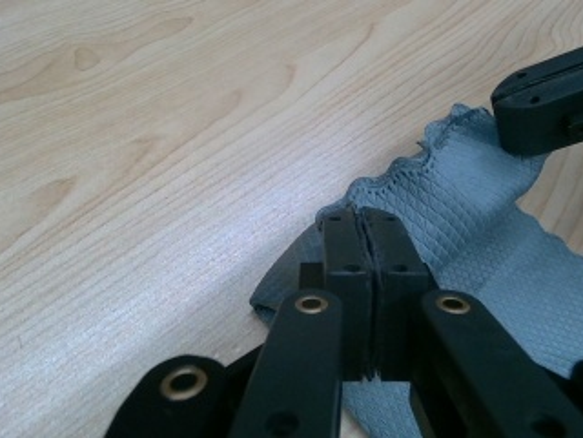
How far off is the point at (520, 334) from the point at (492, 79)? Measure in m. 0.149
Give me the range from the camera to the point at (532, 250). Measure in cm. 16.4
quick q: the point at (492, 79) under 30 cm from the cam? Yes
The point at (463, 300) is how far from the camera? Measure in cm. 6.9
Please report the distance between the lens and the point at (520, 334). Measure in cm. 14.3
